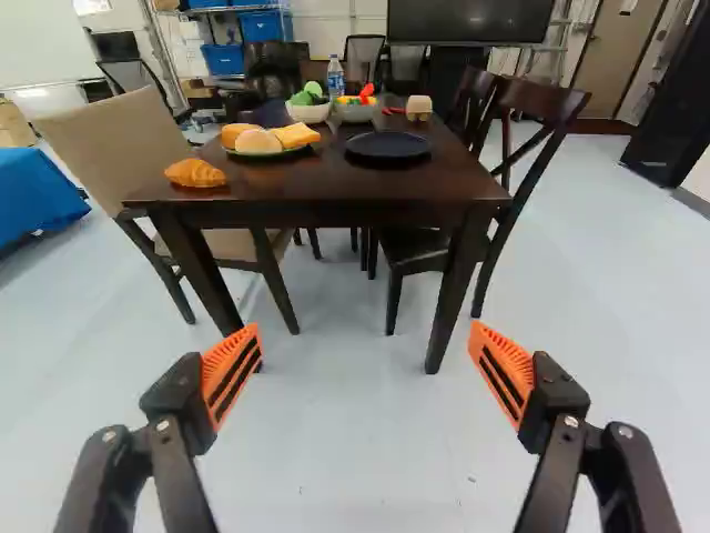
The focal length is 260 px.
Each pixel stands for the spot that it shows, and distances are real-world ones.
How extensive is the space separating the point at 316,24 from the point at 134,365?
4.176 m

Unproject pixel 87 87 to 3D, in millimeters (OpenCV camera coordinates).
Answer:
(-4005, -2710, 3599)

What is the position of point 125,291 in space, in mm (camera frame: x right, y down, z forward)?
(-1284, 84, 1392)

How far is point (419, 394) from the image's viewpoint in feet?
3.107

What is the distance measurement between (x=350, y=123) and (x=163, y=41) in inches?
170.15

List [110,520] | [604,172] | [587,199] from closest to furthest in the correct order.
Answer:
[110,520], [587,199], [604,172]

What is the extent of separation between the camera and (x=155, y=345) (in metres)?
1.138

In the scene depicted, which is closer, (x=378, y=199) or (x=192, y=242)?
(x=378, y=199)

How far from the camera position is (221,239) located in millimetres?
916

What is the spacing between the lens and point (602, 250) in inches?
62.40

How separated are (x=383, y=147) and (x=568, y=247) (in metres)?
1.483

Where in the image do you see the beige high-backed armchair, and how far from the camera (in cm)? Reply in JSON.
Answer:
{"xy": [117, 143], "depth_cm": 77.1}

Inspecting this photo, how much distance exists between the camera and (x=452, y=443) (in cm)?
83.1

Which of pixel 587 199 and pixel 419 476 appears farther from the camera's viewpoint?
pixel 587 199

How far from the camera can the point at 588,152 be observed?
9.863ft

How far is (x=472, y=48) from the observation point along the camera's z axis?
2.949 metres

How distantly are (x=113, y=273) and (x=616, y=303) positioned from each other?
269.5cm

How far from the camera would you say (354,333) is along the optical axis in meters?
1.141
